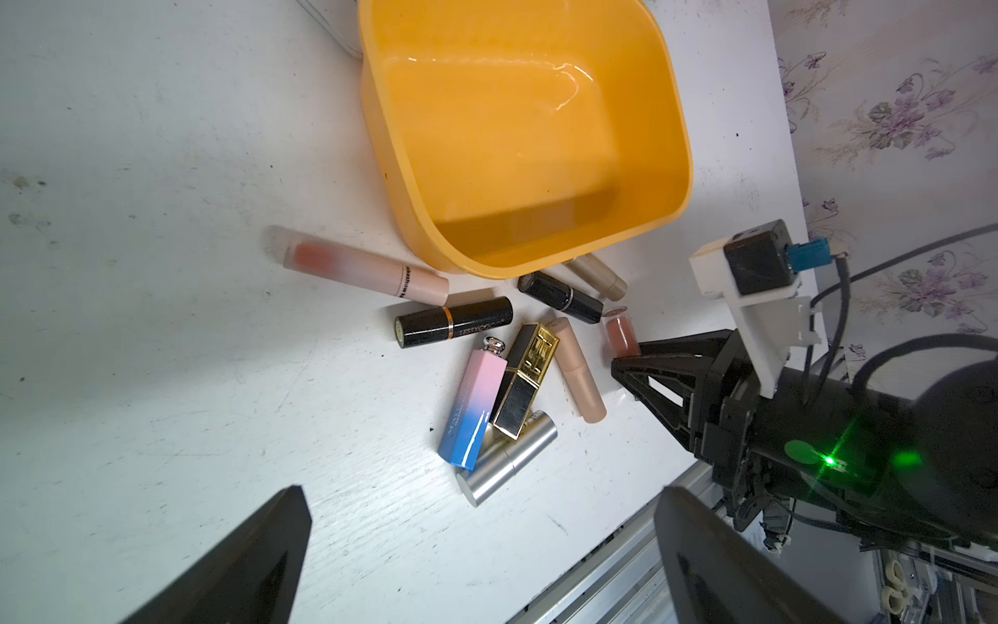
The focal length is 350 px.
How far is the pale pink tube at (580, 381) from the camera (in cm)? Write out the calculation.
True size ≈ 8.5 cm
Edge pixels: (554, 321), (597, 421)
Size in the image = √((597 - 554)² + (421 - 321)²) = 109 px
Depth = focal length × true size / size in the image = 350 × 8.5 / 109 = 27.3 cm
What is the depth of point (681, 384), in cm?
25.9
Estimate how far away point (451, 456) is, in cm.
21.4
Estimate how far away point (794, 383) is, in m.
0.23
